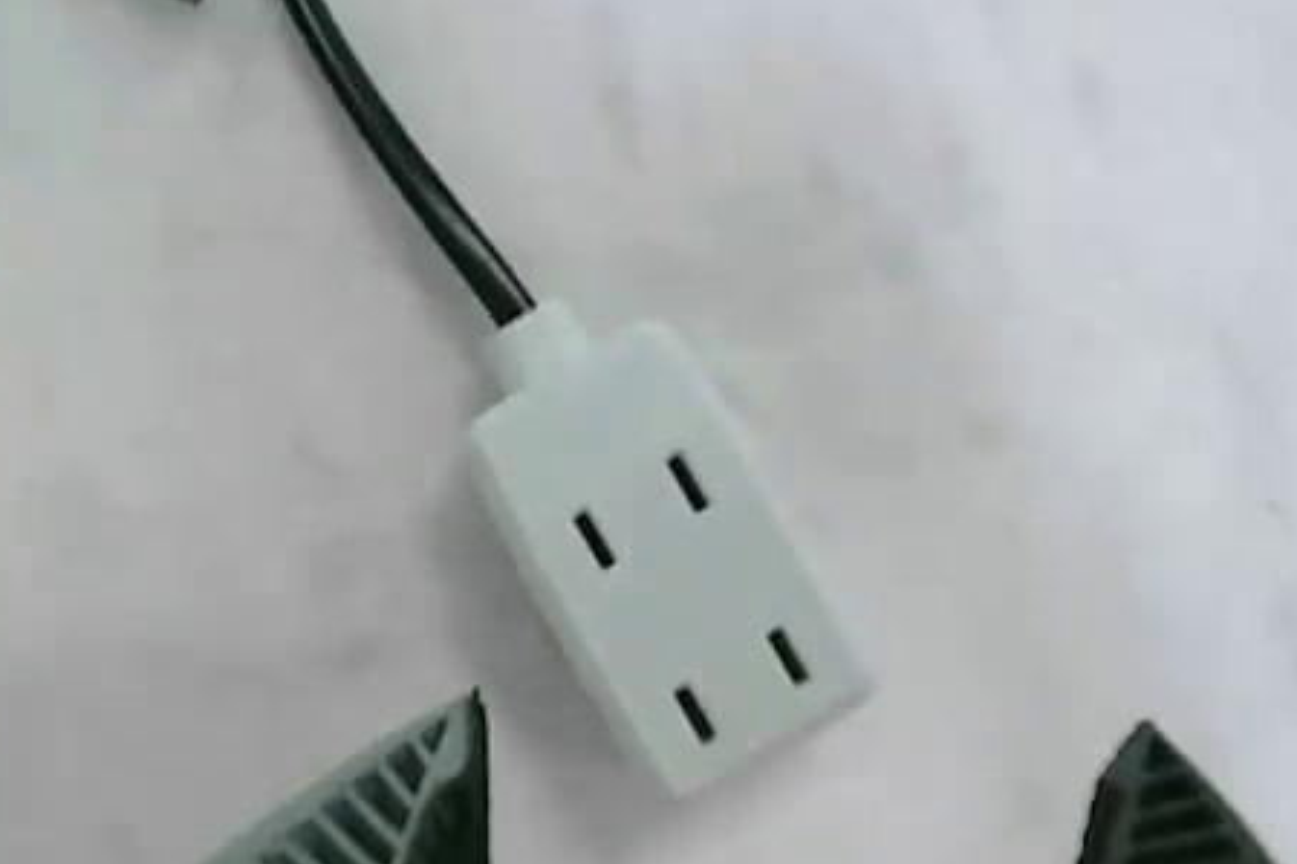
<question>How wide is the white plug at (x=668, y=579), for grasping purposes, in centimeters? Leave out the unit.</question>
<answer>2.8</answer>
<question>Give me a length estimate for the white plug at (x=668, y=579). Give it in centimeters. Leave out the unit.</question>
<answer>5.6</answer>
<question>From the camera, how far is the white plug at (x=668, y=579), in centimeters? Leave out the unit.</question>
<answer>14.8</answer>
